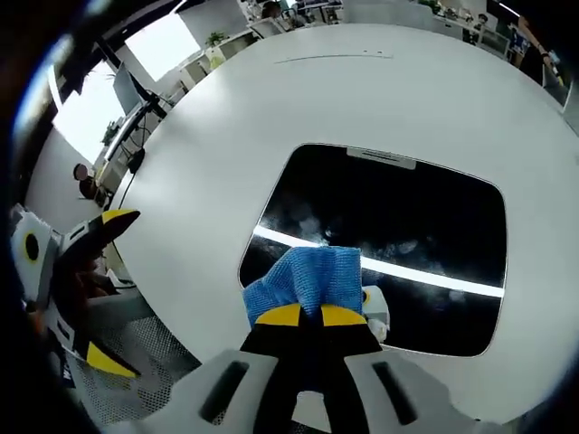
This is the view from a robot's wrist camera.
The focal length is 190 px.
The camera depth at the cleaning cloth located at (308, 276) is 10.7 cm.
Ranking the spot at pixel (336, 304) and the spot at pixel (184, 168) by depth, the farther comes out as the spot at pixel (184, 168).
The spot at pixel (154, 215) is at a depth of 24.9 cm.
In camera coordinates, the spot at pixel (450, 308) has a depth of 9.7 cm.
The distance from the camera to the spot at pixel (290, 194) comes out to 17.8 cm.
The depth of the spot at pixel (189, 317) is 16.0 cm.
